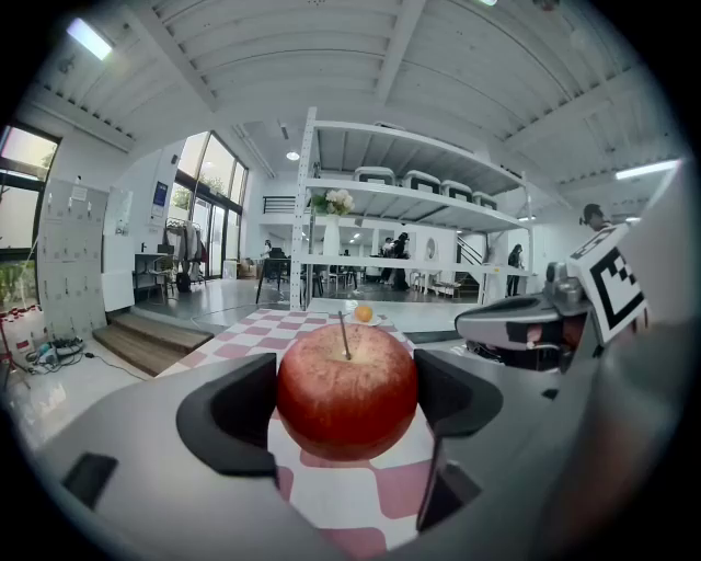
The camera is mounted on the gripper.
| more distant of the point at (294, 170) / the point at (244, 146) | the point at (294, 170) |
| the point at (226, 224) depth estimate | 4.32m |
| straight-line distance the point at (466, 178) to the point at (226, 224) | 5.86m |
| the point at (466, 178) depth from viewpoint | 1.24m |
| farther target (the point at (472, 165), the point at (223, 261)) | the point at (223, 261) |
